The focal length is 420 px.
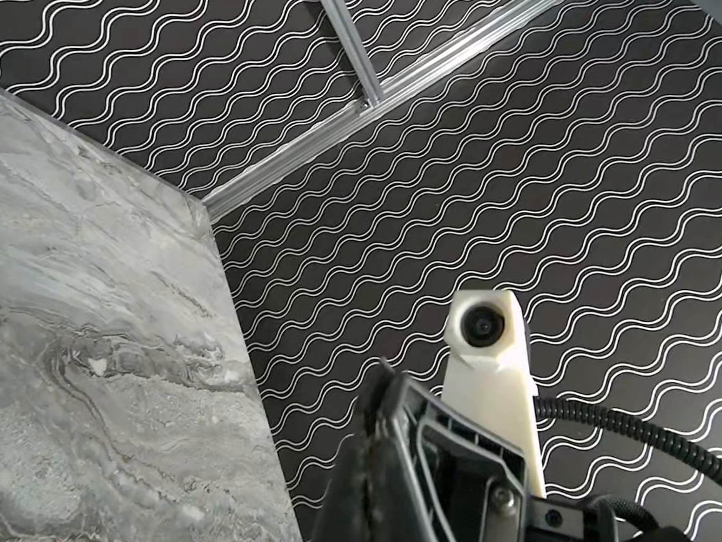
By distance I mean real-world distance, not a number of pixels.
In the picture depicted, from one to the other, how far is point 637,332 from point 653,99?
33.9 centimetres

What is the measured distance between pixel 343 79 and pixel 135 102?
341mm

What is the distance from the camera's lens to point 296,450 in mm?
725

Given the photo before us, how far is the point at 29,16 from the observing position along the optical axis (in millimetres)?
459

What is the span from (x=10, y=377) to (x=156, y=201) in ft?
1.177

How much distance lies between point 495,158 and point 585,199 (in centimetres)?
15.4

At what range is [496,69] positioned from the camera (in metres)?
0.730

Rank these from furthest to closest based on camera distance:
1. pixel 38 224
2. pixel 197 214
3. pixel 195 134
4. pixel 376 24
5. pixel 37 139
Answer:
pixel 197 214
pixel 195 134
pixel 376 24
pixel 37 139
pixel 38 224

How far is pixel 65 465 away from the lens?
15.12 inches

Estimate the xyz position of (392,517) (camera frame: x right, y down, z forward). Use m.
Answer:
(0.006, 0.038, 0.075)

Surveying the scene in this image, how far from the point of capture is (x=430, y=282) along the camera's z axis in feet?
2.281

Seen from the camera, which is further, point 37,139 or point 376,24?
point 376,24

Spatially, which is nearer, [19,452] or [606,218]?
[19,452]

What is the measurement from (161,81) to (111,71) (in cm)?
6.4

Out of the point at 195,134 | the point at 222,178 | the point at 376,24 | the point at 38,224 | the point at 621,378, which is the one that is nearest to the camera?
the point at 38,224

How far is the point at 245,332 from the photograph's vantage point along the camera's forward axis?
2.653ft

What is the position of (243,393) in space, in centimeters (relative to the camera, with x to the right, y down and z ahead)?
(-17.5, 16.7, 66.2)

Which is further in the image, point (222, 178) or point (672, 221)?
point (222, 178)

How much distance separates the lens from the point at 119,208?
58.3 cm

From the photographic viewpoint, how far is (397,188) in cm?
75.3

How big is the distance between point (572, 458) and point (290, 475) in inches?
16.73

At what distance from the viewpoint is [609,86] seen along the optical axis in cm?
64.7

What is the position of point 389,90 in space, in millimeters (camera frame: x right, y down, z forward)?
(55, -328, 776)
